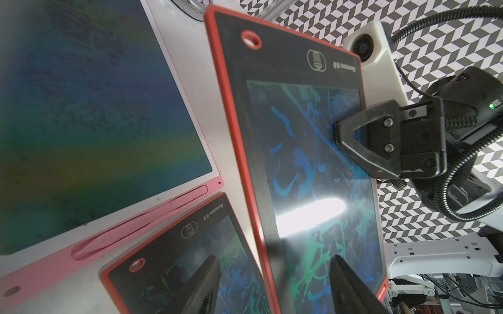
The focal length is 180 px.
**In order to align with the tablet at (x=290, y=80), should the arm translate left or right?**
From what I can see, right.

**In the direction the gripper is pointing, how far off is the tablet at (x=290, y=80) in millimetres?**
I'd say 51 mm.

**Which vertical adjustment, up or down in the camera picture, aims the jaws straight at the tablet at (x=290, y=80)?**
Up, as the camera sees it.

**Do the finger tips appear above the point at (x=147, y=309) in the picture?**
Yes.

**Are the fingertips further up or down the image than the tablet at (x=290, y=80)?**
In the image, the fingertips appear further down.

